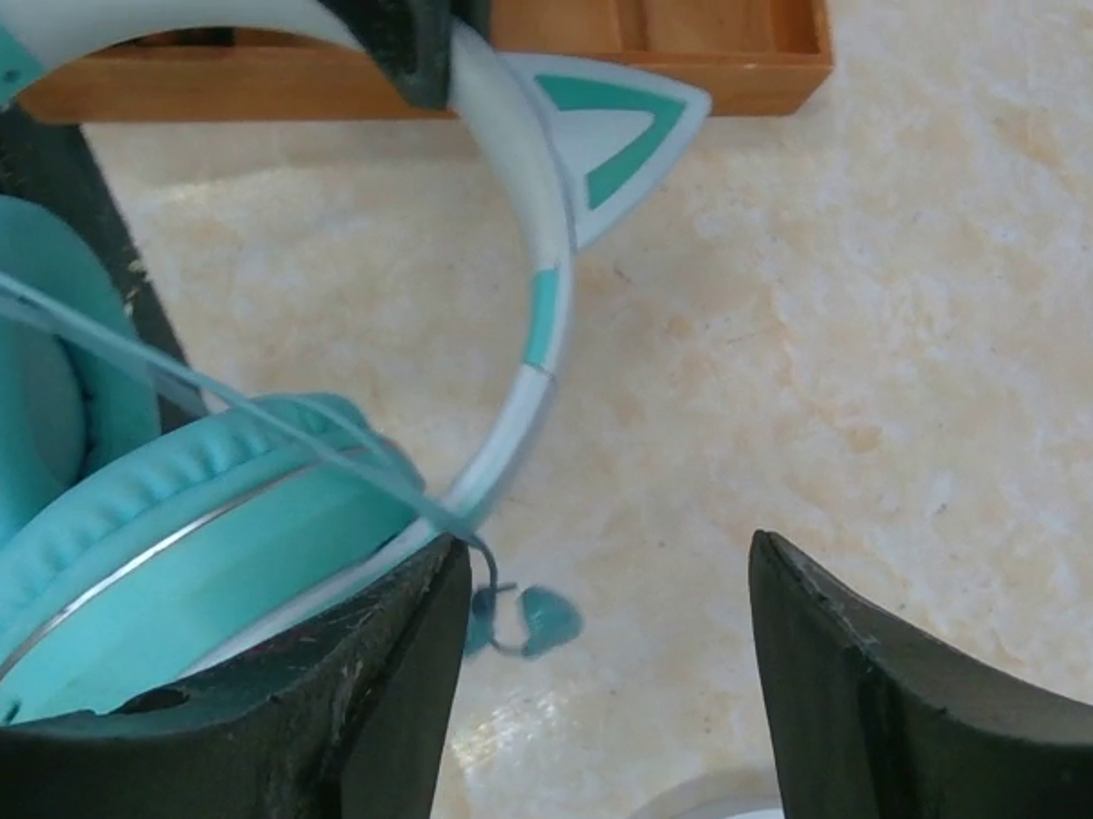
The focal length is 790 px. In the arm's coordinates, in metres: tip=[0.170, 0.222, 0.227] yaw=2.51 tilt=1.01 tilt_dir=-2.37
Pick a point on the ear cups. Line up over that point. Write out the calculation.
Ear cups: at (133, 547)
Going straight down, the gripper lands at: (498, 542)
Error right in the image ~ -0.079 m
Error up in the image ~ 0.000 m
Image right, in the arm's axes = (cos(yaw), sin(yaw)) = (cos(2.51), sin(2.51)) = (-0.807, 0.590)
Image up, in the arm's axes = (-sin(yaw), cos(yaw)) = (-0.590, -0.807)
Move = error right * image right + error up * image up = -0.079 * (-0.807, 0.590) + 0.000 * (-0.590, -0.807) = (0.064, -0.047) m
Goal = tip + move = (0.170, 0.222) + (0.064, -0.047) = (0.234, 0.175) m
Distance to move = sqrt(0.064**2 + (-0.047)**2) = 0.079 m
Already lined up (within 0.02 m)? 0.079 >= 0.02, so no
